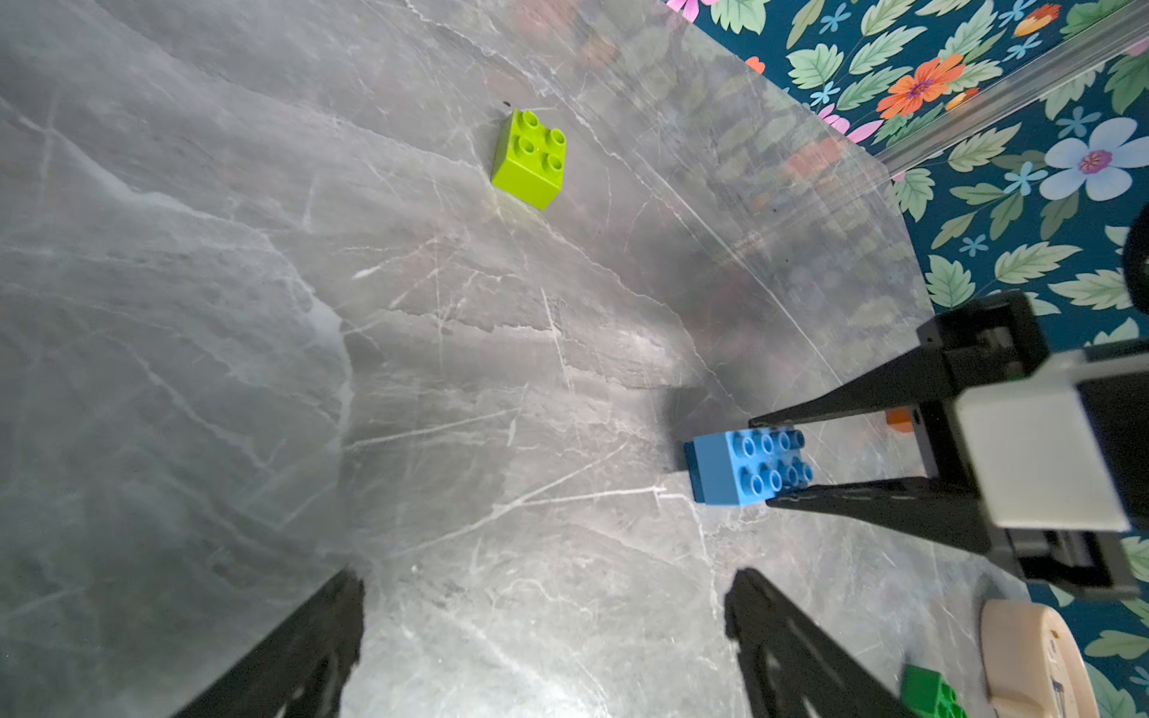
Query: When pixel columns are numbered from the right, which object has the smaller column index, the light-blue studded plastic brick at <744, 465> or the lime brick at <528, 170>?
Result: The light-blue studded plastic brick
Query: Does a tool sliding straight from the light-blue studded plastic brick at <744, 465> to the lime brick at <528, 170> move toward the image's right edge?
Result: No
